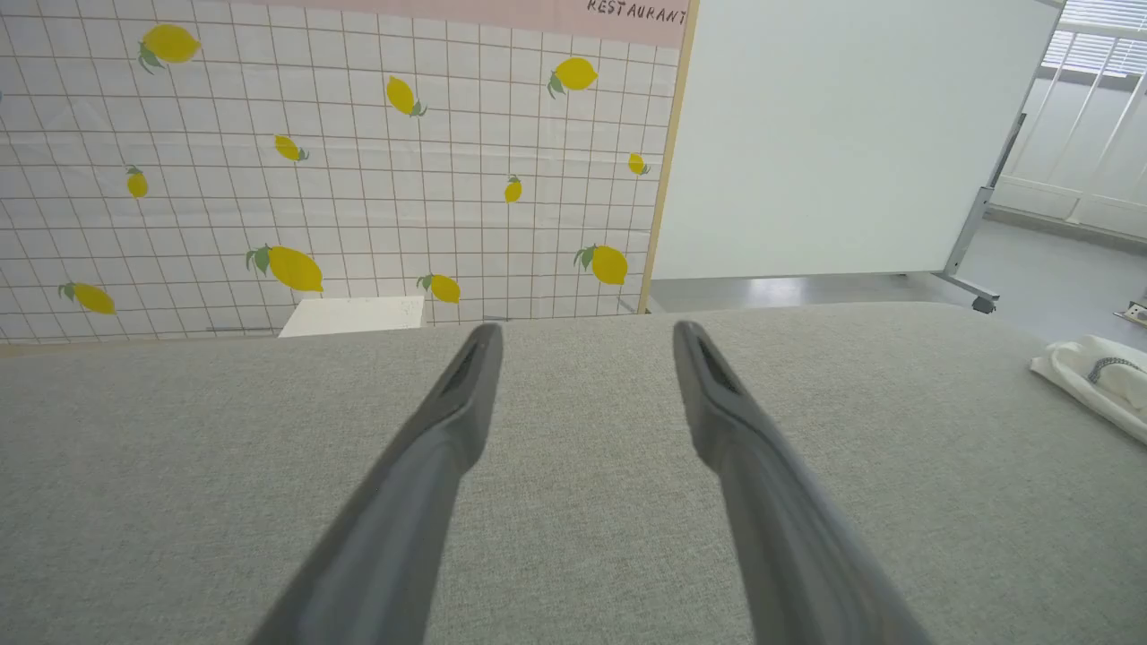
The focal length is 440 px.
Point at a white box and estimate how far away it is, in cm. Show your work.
Pixel: (349, 315)
Edge pixels: (289, 318), (423, 309)
Size in the image = sqrt((423 - 289)^2 + (318 - 309)^2) = 134 px
True size: about 23.3 cm
Depth = focal length * true size / size in the image = 440 * 23.3 / 134 = 76.5 cm
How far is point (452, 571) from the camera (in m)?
0.195
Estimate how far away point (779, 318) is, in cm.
45.5
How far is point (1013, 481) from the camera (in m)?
0.263
